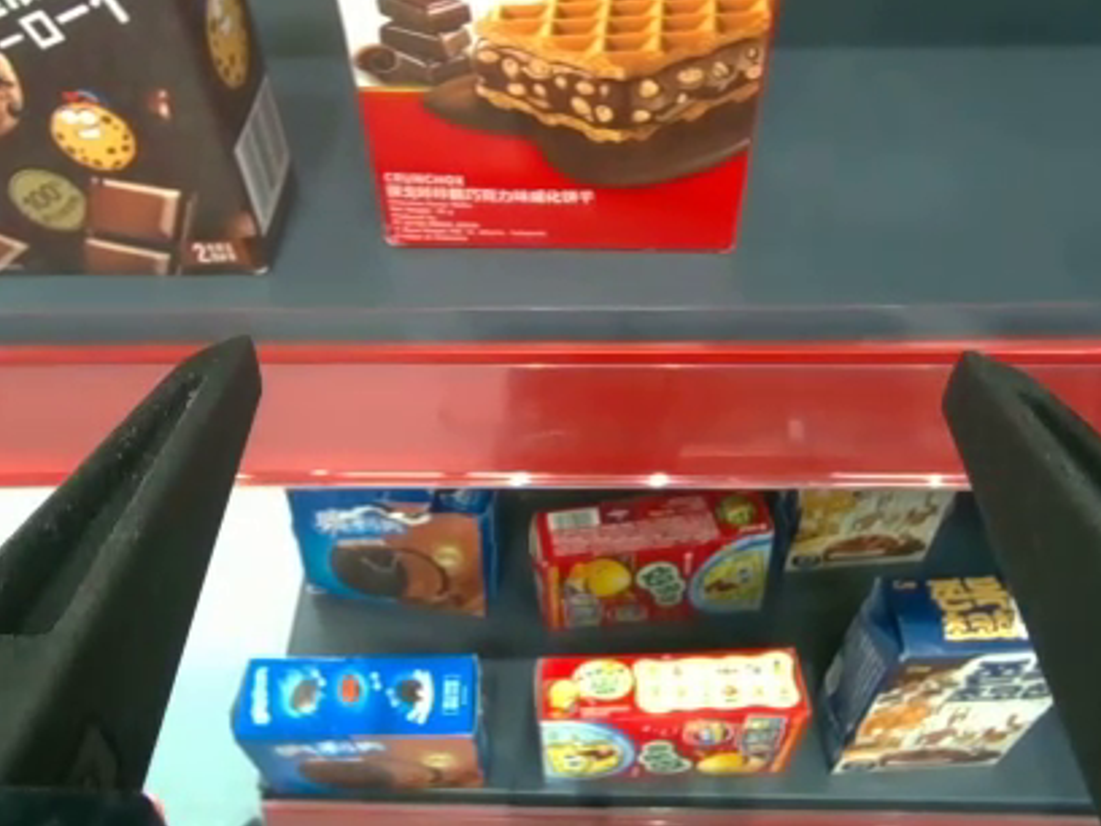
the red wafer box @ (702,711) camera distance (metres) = 0.46
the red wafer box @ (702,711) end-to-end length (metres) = 0.14
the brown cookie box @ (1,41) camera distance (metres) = 0.18
